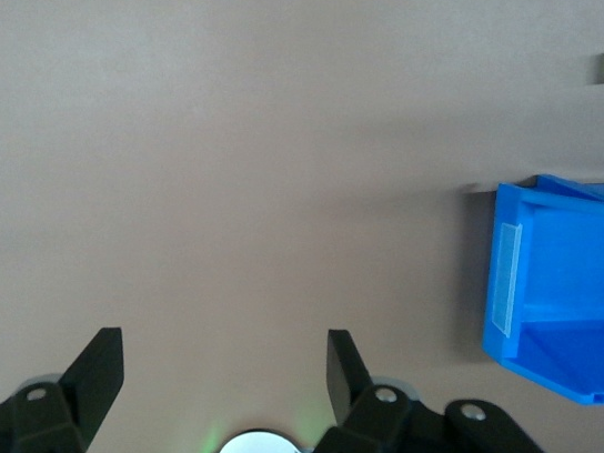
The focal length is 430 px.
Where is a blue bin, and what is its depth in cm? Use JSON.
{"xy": [543, 330], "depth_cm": 60.2}
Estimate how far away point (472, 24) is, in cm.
51.3
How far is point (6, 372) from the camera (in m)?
0.66
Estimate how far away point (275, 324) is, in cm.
61.9
